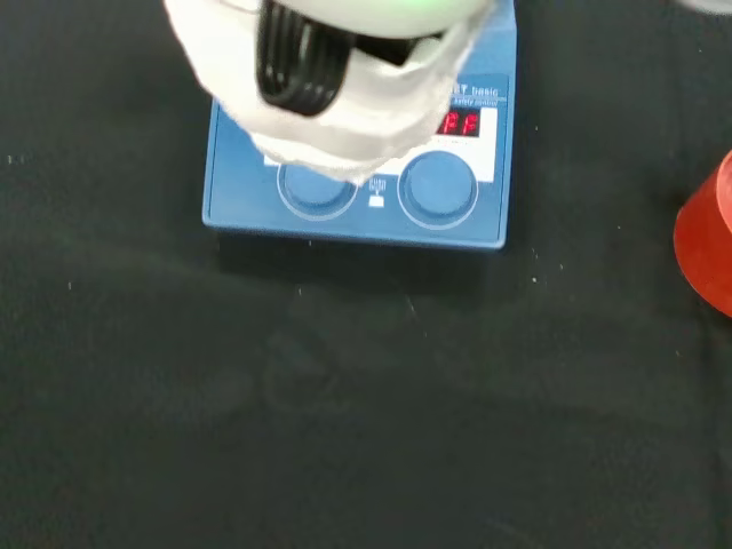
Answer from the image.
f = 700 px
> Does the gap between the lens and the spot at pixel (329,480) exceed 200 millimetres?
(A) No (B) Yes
B
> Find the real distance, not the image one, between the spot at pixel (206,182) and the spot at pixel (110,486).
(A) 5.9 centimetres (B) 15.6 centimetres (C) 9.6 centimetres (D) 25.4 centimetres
B
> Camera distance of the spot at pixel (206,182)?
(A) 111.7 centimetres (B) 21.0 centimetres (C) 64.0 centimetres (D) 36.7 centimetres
D
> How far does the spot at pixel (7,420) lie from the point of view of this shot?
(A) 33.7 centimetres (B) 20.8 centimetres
A
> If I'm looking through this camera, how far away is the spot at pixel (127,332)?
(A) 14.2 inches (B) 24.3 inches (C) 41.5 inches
A
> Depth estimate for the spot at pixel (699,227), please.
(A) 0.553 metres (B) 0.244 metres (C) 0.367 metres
C
